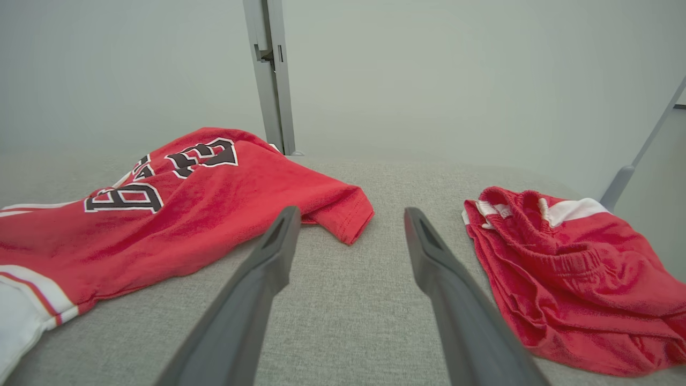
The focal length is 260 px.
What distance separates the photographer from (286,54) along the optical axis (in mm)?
611

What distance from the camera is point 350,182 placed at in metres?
0.351

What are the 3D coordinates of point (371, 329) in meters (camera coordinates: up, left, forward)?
(-0.098, -0.021, 0.188)

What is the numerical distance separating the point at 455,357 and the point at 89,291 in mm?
253

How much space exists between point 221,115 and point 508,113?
0.739 metres

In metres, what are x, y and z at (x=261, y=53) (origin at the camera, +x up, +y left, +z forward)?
(0.327, 0.190, 0.617)

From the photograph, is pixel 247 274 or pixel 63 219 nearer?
pixel 247 274

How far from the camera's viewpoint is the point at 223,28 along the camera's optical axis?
58.7cm

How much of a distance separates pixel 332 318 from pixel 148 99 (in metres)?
0.781

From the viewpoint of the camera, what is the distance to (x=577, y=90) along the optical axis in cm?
61.2

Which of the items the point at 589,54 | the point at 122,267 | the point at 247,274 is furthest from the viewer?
the point at 589,54

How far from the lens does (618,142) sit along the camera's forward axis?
672 millimetres

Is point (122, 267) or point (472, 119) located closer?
point (122, 267)

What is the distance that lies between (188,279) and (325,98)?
21.52 inches

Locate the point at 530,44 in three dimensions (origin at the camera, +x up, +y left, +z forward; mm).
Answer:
(327, -417, 568)

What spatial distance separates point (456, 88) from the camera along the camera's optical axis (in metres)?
0.628

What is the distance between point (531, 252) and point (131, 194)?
0.338 m

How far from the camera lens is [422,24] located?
56.2cm

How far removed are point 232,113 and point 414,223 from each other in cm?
71.0

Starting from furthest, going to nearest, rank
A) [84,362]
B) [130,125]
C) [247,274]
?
[130,125] > [84,362] > [247,274]

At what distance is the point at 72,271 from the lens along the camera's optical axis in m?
0.194

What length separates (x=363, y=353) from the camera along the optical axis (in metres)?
0.175

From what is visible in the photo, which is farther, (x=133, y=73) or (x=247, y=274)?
(x=133, y=73)
